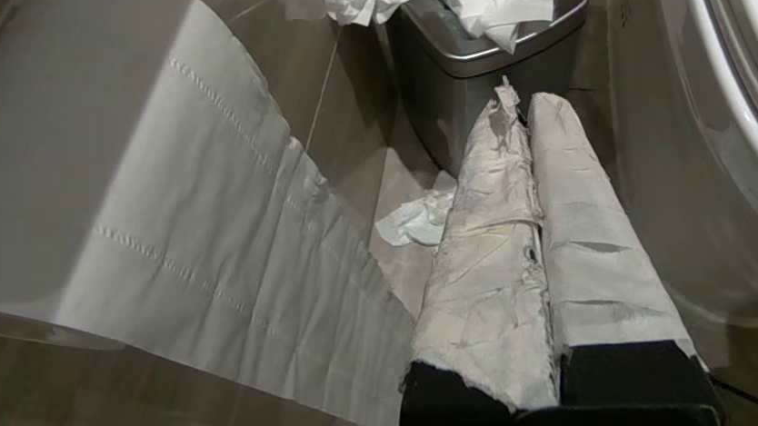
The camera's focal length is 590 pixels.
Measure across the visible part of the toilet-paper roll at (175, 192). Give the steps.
Physical span ≈ 10.1 cm
Opposite edges: (134, 345), (222, 23)
Span in pixels = √((222 - 134)² + (345 - 23)²) = 334 px
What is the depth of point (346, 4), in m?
0.563
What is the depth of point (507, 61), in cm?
57.6
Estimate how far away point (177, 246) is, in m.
0.177
